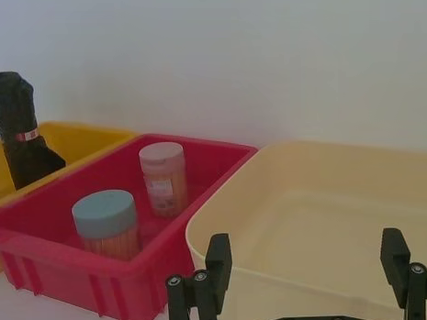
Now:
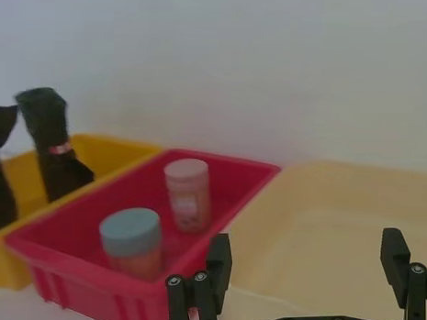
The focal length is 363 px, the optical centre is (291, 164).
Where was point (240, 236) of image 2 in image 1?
[218, 214]
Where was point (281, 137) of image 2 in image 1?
[256, 119]
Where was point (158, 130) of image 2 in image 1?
[131, 115]
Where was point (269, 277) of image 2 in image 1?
[248, 255]
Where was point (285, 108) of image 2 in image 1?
[259, 89]
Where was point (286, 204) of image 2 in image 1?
[263, 184]
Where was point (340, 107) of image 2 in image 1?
[314, 86]
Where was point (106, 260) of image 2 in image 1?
[80, 246]
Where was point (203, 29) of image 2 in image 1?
[173, 9]
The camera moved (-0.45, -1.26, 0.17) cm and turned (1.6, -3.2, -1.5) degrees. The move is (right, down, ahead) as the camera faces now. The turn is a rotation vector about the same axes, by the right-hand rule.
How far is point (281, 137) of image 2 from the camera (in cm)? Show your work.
Same point in image 1: (256, 119)
Lens distortion: small
Corrected for the turn = (256, 119) rotated by (-1.6, 3.2, 1.5) degrees = (277, 129)
Parallax in y = 129 − 137 = -8 px, too small to triangulate
Estimated depth ≈ 47.8 cm
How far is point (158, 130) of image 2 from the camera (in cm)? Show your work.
Same point in image 1: (131, 115)
Lens distortion: small
Corrected for the turn = (131, 115) rotated by (-1.6, 3.2, 1.5) degrees = (156, 122)
Parallax in y = 122 − 130 = -8 px, too small to triangulate
Estimated depth ≈ 53.6 cm
